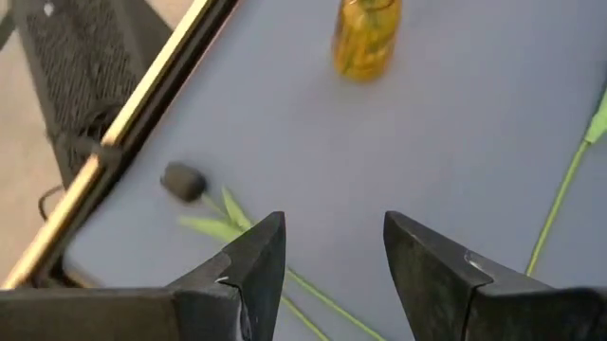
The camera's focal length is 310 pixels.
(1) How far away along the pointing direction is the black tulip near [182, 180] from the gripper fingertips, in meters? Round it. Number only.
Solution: 0.20
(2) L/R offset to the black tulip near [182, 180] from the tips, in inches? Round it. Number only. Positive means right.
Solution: -5
